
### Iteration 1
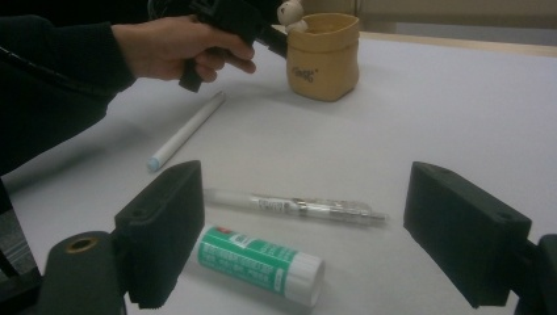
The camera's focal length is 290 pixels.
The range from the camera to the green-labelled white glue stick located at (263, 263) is 15.2 centimeters.
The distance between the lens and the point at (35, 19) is 25.4 centimeters.

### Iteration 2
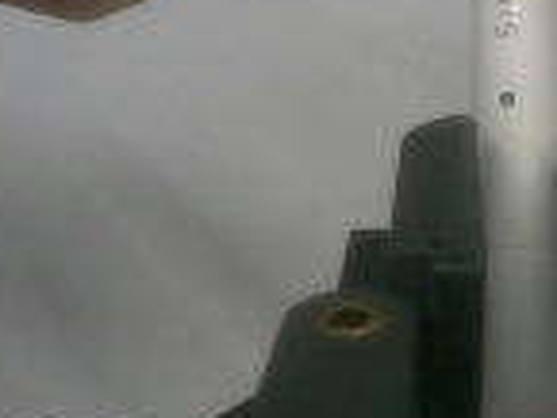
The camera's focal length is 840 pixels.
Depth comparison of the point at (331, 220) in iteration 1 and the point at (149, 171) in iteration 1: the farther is the point at (149, 171) in iteration 1.
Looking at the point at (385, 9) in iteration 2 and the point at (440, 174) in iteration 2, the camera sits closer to the point at (440, 174) in iteration 2.
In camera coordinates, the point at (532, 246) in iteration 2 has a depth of 8.4 centimeters.
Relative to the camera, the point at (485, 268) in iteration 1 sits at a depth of 6.7 centimeters.
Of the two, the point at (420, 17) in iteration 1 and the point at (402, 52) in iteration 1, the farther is the point at (420, 17) in iteration 1.
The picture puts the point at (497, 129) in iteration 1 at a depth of 24.7 centimeters.
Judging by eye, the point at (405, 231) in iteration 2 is 7.3 centimeters from the camera.
